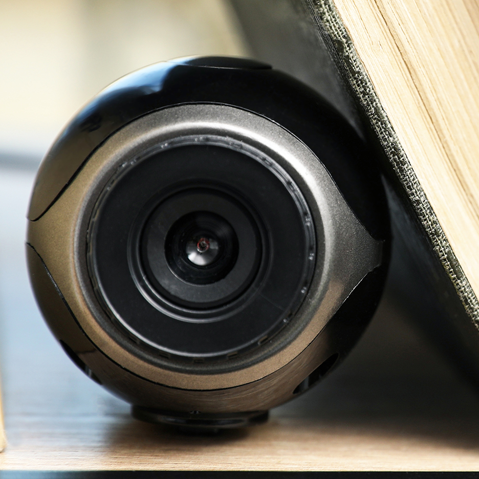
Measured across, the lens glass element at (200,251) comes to 3.3 centimetres.
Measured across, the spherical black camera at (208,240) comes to 5.2 centimetres.
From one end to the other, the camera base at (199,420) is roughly 2.1 centimetres.
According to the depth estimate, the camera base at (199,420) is 12.8 centimetres from the camera.
